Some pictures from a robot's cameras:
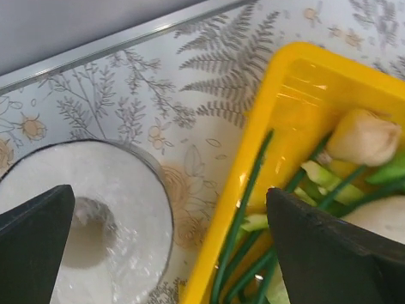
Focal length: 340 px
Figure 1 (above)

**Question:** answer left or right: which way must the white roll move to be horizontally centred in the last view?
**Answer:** right

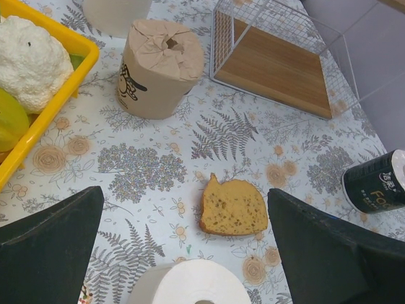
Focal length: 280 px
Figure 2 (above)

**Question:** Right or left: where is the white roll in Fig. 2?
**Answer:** left

